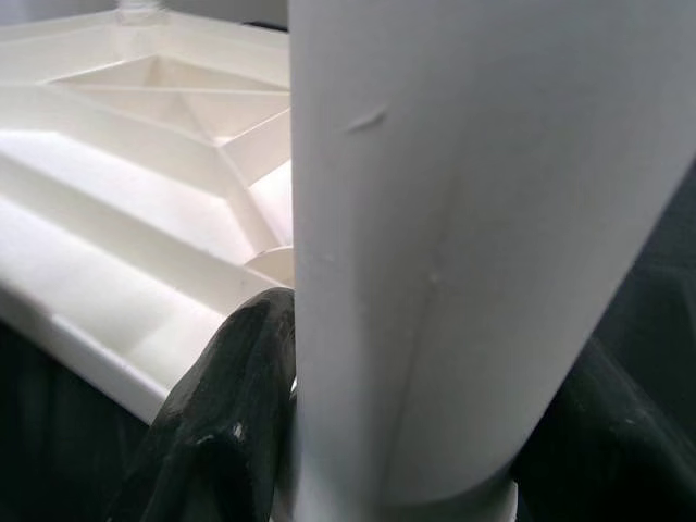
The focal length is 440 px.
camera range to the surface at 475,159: 4.7 cm.
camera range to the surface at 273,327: 6.9 cm.
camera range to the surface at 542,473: 6.1 cm.
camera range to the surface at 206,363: 6.8 cm.
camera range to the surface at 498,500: 6.6 cm.
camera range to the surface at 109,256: 20.1 cm.
